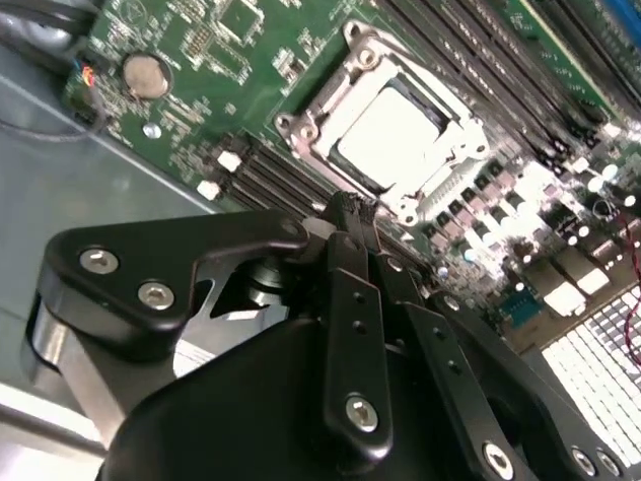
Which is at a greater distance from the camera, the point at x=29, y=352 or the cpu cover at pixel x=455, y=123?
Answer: For the point at x=29, y=352 versus the cpu cover at pixel x=455, y=123, the deeper object is the cpu cover at pixel x=455, y=123.
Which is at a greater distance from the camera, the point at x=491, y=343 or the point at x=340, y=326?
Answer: For the point at x=491, y=343 versus the point at x=340, y=326, the deeper object is the point at x=491, y=343.
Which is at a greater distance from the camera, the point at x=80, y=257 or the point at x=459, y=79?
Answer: For the point at x=80, y=257 versus the point at x=459, y=79, the deeper object is the point at x=459, y=79.
